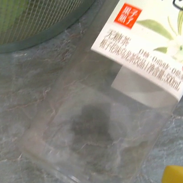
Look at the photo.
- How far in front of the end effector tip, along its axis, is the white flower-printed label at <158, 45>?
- ~1.2 inches.
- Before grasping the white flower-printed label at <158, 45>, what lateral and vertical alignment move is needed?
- Right: 1.7 inches, up: 2.4 inches.
